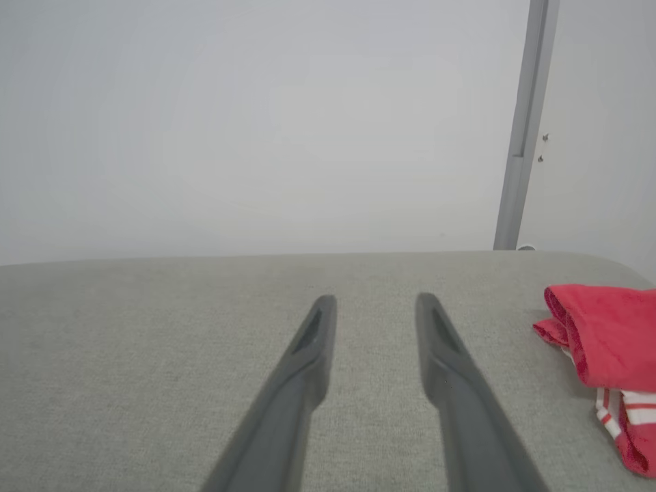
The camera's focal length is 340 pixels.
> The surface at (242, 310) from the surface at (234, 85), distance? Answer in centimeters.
39.7cm
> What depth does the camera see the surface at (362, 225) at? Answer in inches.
25.9in
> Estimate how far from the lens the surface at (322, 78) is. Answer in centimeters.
55.6cm
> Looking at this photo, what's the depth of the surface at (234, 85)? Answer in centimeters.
57.4cm
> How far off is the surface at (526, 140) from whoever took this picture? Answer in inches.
22.7in
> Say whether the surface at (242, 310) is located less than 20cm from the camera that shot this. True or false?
False
